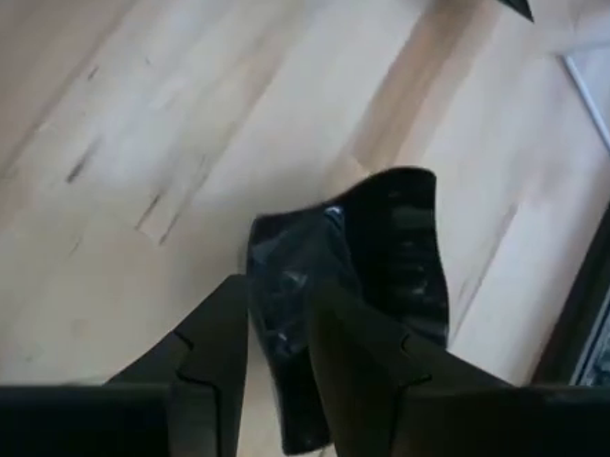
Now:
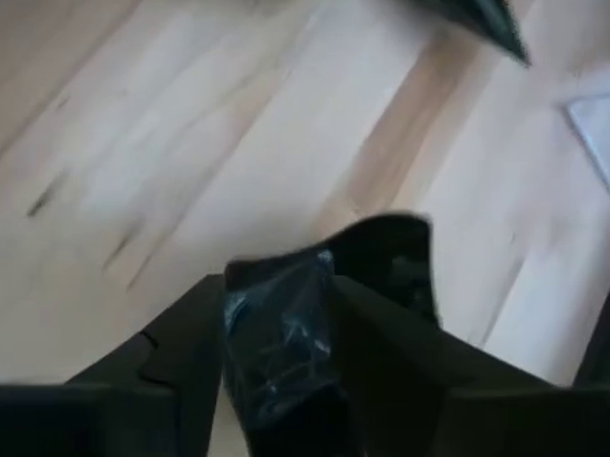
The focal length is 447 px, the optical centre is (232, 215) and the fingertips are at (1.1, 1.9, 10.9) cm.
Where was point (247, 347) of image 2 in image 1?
[262, 292]
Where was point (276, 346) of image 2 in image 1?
[284, 293]
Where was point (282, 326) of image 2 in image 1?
[289, 279]
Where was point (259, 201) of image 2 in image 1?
[275, 160]
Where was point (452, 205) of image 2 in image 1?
[453, 155]
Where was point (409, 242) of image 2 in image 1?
[415, 193]
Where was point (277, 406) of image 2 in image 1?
[291, 346]
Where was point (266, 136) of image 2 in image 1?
[280, 98]
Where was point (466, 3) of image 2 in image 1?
out of view
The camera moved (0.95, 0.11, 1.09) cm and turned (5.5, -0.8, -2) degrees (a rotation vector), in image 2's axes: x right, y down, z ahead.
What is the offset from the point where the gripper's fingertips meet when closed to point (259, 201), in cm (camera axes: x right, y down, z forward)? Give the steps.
Same point in image 1: (275, 160)
Lens distortion: small
Without the rotation = (275, 160) rotated by (-5.5, 0.8, 2) degrees = (282, 205)
Parallax in x = 282 − 259 = 23 px
Pixels from centre = 282 − 232 = 50 px
Depth = (focal length × move right − pixels from centre × move ahead) / parallax = (447 × 0.95 − 50 × 1.09) / 23 = (424.65 − 54.5) / 23 = 370.15 / 23 = 16.1 cm
Right of the camera = (x − centre x) × depth / focal length = (259 − 232) × 16.1 / 447 = 1.0 cm
Down from the camera = (y − centre y) × depth / focal length = (201 − 215) × 16.1 / 447 = -0.5 cm
From the fingertips = (right, down, depth) − fingertips = (1.0, -0.5, 16.1) − (1.1, 1.9, 10.9) = (-0.1, -2.4, 5.2) cm
Between the fingers? no
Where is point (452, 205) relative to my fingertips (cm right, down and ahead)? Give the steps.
Same point in image 1: (453, 155)
Lens distortion: small
Without the rotation = (453, 155) rotated by (-5.5, 0.8, 2) degrees = (460, 206)
Parallax in x = 460 − 452 = 8 px, too small to triangulate
Estimated depth ≈ 21.3 cm
Right of the camera = (x − centre x) × depth / focal length = (452 − 232) × 21.3 / 447 = 10.5 cm
Down from the camera = (y − centre y) × depth / focal length = (205 − 215) × 21.3 / 447 = -0.5 cm
From the fingertips = (right, down, depth) − fingertips = (10.5, -0.5, 21.3) − (1.1, 1.9, 10.9) = (9.4, -2.4, 10.4) cm
Between the fingers? no
